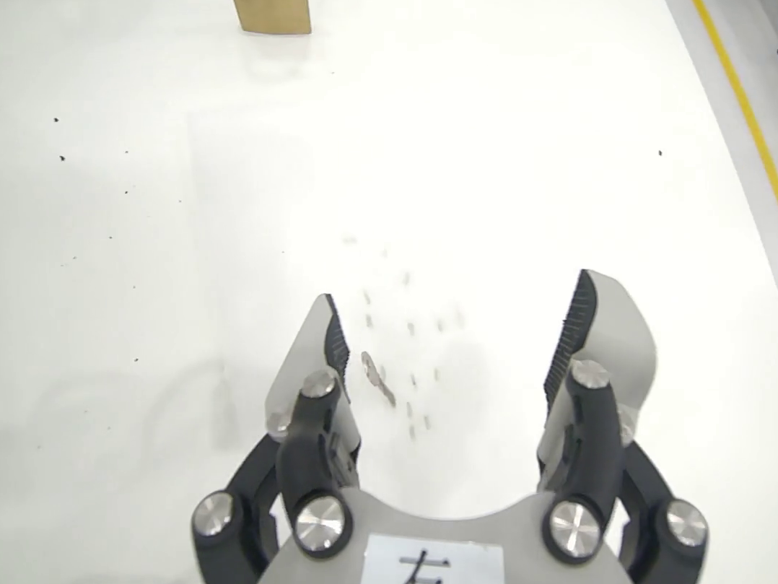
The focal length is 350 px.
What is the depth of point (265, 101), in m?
0.215
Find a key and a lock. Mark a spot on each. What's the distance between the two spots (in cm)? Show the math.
Key: pixel (378, 378), depth ≈ 19.4 cm
Lock: pixel (271, 1), depth ≈ 20.5 cm
Difference across the image ≈ 24.3 cm
Depth difference = 20.5 − 19.4 = 1.1 cm
Distance = √(difference across the image² + depth difference²) = √(24.3² + 1.1²) = 24.3 cm
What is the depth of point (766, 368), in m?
0.269
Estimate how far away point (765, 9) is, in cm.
193.1
